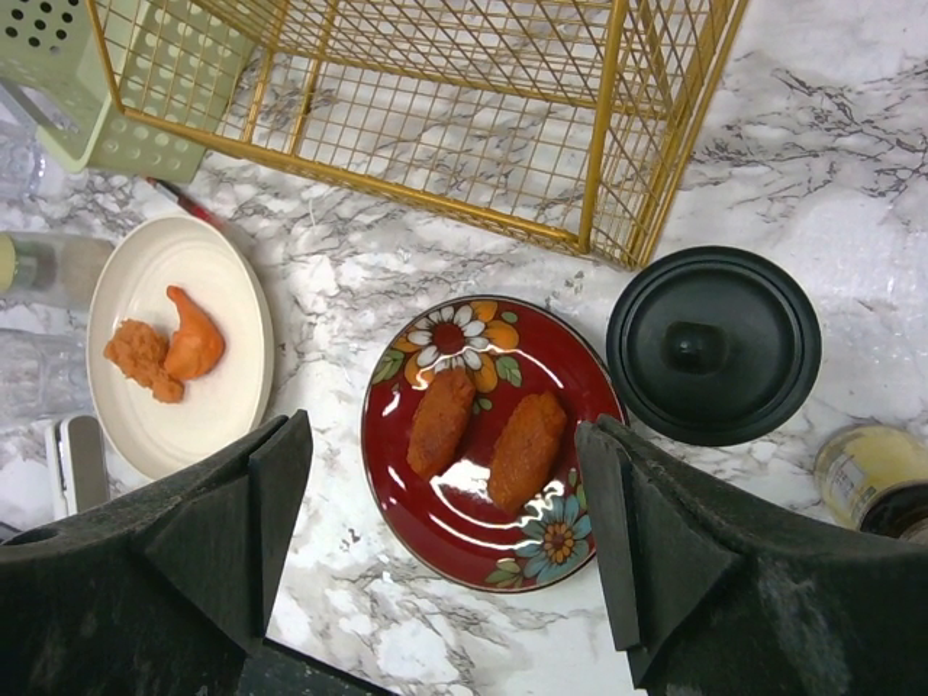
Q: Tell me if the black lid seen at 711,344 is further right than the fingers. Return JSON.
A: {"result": true}
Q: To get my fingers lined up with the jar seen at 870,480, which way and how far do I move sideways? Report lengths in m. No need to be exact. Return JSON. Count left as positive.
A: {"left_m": -0.13}
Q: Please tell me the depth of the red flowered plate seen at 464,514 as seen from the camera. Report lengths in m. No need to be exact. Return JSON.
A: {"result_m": 0.32}
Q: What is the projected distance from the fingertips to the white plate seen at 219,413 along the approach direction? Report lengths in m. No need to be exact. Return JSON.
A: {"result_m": 0.16}
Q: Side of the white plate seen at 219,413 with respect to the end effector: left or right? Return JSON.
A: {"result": "left"}
